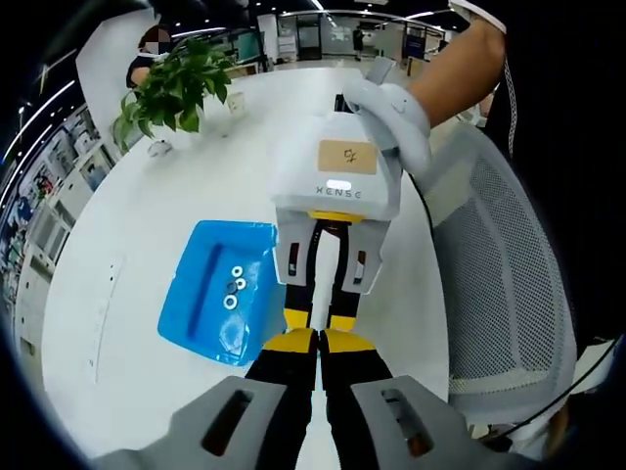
Of the surface at (351, 136) and the surface at (208, 334), which sits deeper in the scene?
Answer:
surface at (208, 334)
Of the surface at (296, 103) and the surface at (156, 258), which sits deeper in the scene?
Answer:
surface at (296, 103)
Of the surface at (442, 269) and the surface at (403, 272), which sits deeper in the scene?
Answer:
surface at (442, 269)
Are the camera and the surface at (386, 137) separated by more than 15cm? Yes or no?
Answer:
no
how far away is the surface at (208, 334) from the surface at (156, 258)
Report lengths in cm. Leave out the unit.
Answer:
18.2
Q: distance between the surface at (296, 103) and the surface at (386, 137)? Report lengths in cm. Leave out the unit.
Answer:
70.8
